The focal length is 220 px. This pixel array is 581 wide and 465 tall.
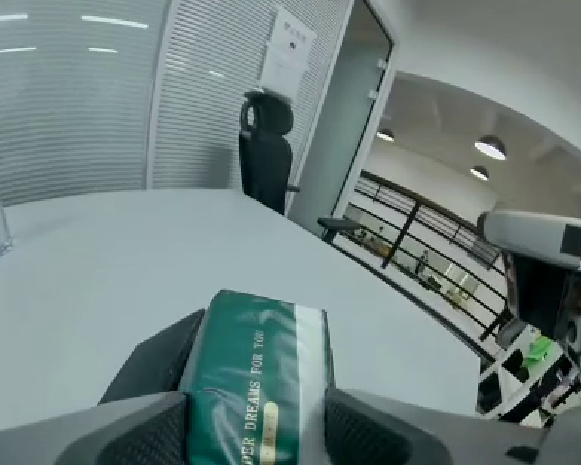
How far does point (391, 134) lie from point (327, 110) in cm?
379.0

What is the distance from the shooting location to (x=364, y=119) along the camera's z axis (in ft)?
7.38

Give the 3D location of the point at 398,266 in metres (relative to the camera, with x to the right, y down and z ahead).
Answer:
(1.364, 0.380, 2.726)

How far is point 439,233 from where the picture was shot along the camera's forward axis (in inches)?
104.26

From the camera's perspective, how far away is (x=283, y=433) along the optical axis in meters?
0.07

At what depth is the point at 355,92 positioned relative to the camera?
2.08m

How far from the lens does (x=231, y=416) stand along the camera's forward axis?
0.213ft

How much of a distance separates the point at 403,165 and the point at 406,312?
5587 millimetres

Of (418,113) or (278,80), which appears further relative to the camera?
(418,113)

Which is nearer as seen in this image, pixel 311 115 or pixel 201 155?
pixel 201 155

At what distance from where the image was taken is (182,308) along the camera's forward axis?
28.1cm

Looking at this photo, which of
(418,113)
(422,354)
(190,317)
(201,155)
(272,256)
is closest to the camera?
(190,317)

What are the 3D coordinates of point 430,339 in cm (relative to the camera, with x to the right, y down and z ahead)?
(30.4, 20.7, 41.0)

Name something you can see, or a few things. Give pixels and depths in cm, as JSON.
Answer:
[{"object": "tissue pack", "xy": [259, 419], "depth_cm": 6.7}, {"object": "black holder", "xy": [144, 363], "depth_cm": 14.4}, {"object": "office chair", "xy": [265, 153], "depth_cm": 92.0}]

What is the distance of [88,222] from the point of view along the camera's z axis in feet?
1.31

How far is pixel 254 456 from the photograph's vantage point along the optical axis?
2.15 inches

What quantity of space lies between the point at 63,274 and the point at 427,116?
18.749ft

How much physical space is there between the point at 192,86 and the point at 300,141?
858 millimetres
